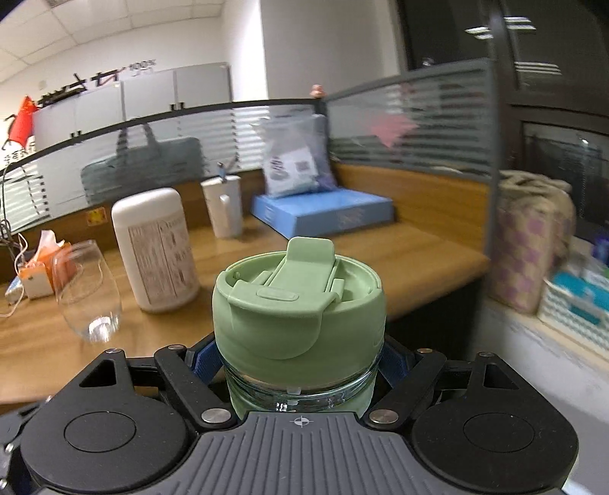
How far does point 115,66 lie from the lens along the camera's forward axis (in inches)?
67.62

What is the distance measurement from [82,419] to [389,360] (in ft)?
0.338

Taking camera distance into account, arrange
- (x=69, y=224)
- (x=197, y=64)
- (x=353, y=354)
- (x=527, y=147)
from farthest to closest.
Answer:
(x=197, y=64) > (x=527, y=147) > (x=69, y=224) > (x=353, y=354)

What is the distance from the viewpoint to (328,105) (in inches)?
30.86

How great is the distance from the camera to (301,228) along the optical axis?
56.0 cm

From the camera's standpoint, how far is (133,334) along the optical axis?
1.028 feet

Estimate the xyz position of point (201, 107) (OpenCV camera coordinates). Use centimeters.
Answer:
(-28.3, -45.0, 68.3)

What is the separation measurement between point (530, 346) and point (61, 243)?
1.035 m

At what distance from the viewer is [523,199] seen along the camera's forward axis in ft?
1.323

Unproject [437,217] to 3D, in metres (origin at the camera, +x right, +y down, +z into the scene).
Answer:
(0.273, -0.099, 0.527)

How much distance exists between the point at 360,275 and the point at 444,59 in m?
1.917

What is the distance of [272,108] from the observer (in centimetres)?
76.6

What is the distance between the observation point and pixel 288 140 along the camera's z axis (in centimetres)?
77.2

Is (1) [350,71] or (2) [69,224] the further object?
(1) [350,71]

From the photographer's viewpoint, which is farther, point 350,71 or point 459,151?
point 350,71

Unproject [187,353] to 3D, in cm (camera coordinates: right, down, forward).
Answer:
(-4.2, 3.2, 9.5)

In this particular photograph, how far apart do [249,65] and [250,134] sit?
1.206 meters

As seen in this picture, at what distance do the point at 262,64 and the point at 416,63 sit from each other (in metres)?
1.023

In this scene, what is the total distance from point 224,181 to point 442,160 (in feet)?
1.493

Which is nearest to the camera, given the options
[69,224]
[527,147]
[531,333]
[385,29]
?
[531,333]

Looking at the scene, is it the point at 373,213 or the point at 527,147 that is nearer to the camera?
the point at 373,213

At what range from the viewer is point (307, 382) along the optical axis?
8.8 cm

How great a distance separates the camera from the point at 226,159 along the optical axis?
77.0 centimetres
